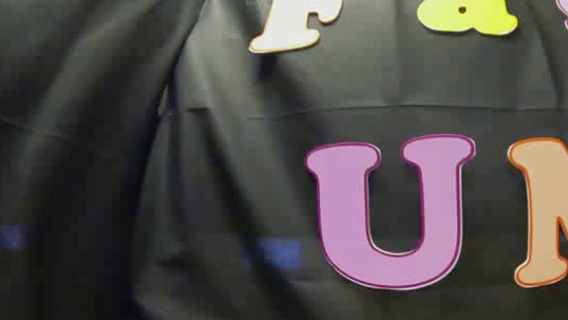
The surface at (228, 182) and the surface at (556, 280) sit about 64.4cm from each other.
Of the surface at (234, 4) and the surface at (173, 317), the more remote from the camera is the surface at (234, 4).
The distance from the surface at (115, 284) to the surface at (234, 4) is 77.2cm.
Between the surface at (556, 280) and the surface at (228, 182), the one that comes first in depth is the surface at (556, 280).
